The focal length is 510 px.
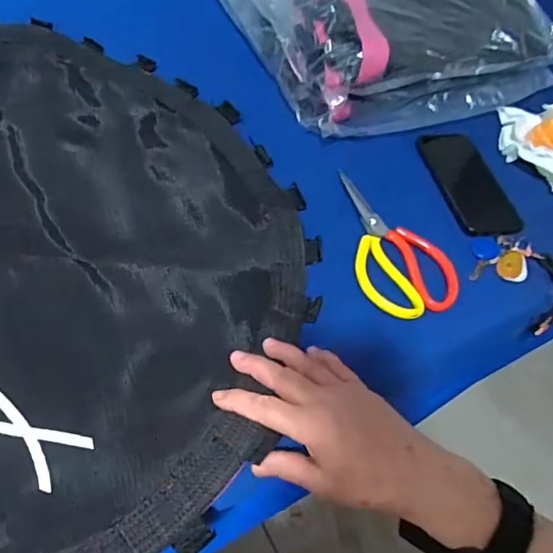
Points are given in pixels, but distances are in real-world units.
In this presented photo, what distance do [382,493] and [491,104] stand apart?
615 millimetres

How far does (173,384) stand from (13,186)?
30.0 cm

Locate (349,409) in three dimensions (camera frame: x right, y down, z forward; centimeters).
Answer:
(5.4, 10.3, 40.3)

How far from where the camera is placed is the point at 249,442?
0.42 m

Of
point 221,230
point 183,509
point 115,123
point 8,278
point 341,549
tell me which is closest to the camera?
point 183,509

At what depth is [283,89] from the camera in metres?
0.71

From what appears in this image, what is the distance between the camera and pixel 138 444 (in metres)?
0.42

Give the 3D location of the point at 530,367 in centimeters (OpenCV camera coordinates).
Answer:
(67.9, 25.1, 150.3)

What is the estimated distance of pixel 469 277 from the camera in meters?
0.60

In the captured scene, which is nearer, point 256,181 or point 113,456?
point 113,456

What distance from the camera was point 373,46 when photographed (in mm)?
620

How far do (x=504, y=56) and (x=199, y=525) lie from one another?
2.275ft

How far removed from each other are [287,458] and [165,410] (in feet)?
0.37

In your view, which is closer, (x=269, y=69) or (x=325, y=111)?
(x=325, y=111)

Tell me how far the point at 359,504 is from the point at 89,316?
287mm

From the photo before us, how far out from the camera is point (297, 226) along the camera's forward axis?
58.0 centimetres

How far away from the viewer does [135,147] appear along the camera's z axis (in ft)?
2.01

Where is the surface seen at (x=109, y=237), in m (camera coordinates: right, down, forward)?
(-0.182, -0.042, 0.526)

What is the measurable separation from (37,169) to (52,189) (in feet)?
0.13

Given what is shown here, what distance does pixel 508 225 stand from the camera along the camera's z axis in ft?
2.13

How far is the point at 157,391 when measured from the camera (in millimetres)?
444

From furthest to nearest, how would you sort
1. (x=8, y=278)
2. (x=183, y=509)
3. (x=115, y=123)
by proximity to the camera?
(x=115, y=123) → (x=8, y=278) → (x=183, y=509)

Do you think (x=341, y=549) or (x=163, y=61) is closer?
(x=163, y=61)
